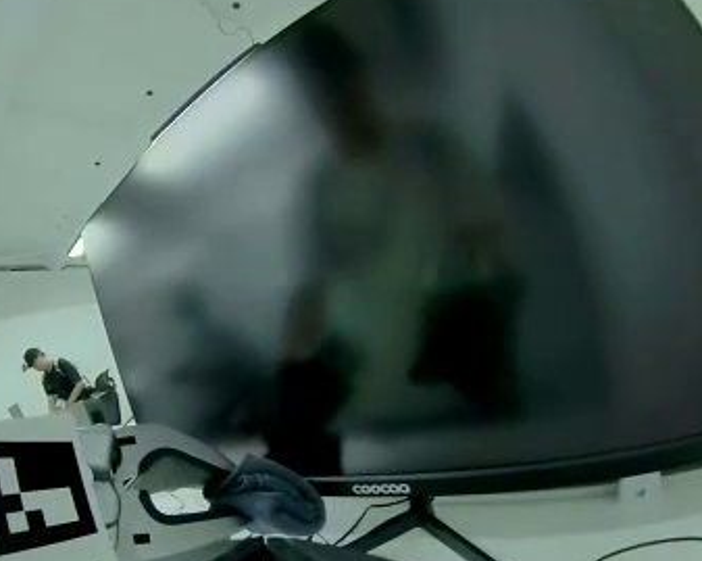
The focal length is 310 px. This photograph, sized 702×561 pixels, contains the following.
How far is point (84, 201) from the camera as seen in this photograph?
3.185 meters

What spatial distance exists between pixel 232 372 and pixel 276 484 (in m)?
0.110

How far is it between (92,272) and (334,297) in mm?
328

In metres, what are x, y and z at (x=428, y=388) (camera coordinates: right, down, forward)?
(0.052, 0.067, 0.199)

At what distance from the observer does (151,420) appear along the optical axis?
0.299 metres

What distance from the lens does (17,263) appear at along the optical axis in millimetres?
3108

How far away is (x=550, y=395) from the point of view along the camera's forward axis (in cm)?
17.3

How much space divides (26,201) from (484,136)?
4.421 metres

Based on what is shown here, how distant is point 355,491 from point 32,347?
5.143 metres

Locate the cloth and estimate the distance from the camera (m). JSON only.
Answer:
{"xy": [271, 501], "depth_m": 0.173}

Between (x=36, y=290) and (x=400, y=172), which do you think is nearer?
(x=400, y=172)

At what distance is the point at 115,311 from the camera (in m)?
0.311

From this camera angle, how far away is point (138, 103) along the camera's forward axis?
8.170 feet

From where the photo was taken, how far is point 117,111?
2427 millimetres

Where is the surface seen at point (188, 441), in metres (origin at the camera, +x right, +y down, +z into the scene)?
(-0.116, 0.113, 0.186)

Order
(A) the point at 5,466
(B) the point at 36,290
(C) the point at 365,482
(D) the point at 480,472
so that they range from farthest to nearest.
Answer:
1. (B) the point at 36,290
2. (C) the point at 365,482
3. (D) the point at 480,472
4. (A) the point at 5,466

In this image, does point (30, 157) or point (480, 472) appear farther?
point (30, 157)

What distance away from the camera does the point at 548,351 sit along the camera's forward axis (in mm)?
175
